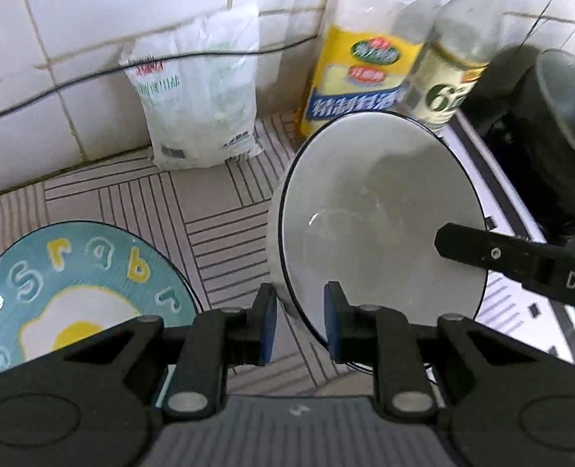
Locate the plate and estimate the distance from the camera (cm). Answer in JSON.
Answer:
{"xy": [87, 290], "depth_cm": 28.9}

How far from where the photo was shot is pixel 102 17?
22.5 cm

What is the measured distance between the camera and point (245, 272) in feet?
1.078

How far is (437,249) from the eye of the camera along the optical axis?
19.3 centimetres

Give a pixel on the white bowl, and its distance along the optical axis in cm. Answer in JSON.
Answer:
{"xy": [374, 214], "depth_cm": 19.8}

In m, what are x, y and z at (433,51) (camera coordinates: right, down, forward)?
(0.133, -0.165, 0.305)

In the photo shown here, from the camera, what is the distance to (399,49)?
273 millimetres

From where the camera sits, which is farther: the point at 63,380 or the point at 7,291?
the point at 7,291

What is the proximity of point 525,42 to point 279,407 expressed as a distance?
23.28 inches

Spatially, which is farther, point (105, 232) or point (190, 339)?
point (105, 232)

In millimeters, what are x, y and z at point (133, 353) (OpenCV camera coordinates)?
(-34, 27, 77)

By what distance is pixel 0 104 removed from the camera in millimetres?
241

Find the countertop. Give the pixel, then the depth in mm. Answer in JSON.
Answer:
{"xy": [201, 204], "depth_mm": 346}

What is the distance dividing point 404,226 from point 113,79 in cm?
25.9

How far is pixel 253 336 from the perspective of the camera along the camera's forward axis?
9.6 cm

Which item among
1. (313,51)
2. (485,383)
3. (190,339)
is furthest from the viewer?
(313,51)

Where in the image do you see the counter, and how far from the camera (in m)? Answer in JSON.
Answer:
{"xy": [113, 204], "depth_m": 0.330}

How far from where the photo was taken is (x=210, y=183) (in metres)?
0.356

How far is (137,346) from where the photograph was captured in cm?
8.0

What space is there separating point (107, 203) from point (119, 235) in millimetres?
61

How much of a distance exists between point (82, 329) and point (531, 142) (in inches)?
20.72
